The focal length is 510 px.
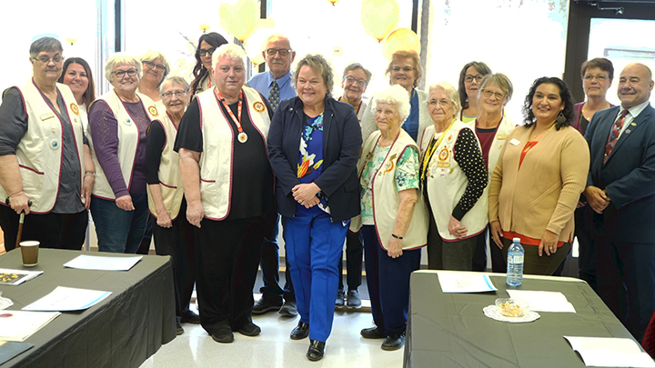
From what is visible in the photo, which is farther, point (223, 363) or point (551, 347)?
point (223, 363)

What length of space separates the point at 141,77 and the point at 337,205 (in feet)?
5.23

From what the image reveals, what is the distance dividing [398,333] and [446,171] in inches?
38.5

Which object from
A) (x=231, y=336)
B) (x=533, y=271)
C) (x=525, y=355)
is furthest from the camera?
(x=231, y=336)

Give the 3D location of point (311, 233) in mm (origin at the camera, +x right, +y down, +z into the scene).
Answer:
(-88, 272, 2801)

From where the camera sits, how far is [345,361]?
9.04ft

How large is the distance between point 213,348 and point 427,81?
320 cm

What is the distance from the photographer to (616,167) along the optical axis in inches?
111

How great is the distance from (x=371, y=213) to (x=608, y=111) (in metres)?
1.54

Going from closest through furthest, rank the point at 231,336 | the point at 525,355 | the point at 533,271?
1. the point at 525,355
2. the point at 533,271
3. the point at 231,336

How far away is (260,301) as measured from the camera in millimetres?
3479

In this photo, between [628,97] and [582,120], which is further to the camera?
[582,120]

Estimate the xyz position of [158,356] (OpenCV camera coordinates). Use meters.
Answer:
(-0.92, 0.95, 2.77)

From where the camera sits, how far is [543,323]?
1596mm

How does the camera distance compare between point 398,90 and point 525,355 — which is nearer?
point 525,355

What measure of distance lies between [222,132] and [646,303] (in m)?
2.52

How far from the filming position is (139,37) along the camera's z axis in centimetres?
523

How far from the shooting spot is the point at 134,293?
6.04 ft

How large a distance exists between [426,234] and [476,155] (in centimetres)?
52

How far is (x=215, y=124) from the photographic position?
9.10 ft

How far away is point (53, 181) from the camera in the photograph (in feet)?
9.17

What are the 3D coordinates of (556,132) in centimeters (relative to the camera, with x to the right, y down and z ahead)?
(112, -25, 248)

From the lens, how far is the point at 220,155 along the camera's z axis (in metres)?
2.78
